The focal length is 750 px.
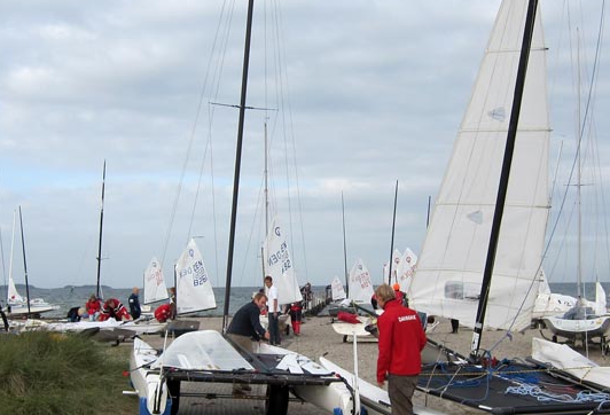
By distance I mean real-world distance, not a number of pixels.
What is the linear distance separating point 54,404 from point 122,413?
84cm

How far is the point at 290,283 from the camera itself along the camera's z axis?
81.3 feet

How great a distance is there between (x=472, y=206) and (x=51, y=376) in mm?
6200

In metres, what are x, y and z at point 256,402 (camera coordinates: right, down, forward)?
(-0.68, 2.78, 10.72)

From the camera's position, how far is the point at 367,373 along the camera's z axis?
13.0 meters

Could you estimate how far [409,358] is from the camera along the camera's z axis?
7.17 meters

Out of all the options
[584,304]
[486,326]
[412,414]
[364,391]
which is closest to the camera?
[412,414]

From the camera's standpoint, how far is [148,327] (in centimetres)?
1896

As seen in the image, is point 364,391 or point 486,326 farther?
point 486,326

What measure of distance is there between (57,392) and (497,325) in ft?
19.5

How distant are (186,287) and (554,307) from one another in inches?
464

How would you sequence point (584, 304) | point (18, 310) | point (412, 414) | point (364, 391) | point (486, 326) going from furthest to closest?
point (18, 310) > point (584, 304) > point (486, 326) > point (364, 391) > point (412, 414)

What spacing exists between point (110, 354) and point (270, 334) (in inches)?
262

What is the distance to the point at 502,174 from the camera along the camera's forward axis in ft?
32.8

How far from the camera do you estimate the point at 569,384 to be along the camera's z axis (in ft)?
28.5

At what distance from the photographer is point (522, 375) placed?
9279 mm

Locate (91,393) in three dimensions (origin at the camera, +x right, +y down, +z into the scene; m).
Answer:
(-2.60, 2.28, 9.38)

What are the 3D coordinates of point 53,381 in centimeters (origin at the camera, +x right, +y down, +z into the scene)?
(-306, 212, 940)

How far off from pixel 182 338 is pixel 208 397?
0.92m

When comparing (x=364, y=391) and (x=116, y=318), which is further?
(x=116, y=318)

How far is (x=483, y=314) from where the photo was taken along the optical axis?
33.2ft

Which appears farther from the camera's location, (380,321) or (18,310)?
(18,310)

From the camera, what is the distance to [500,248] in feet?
36.0
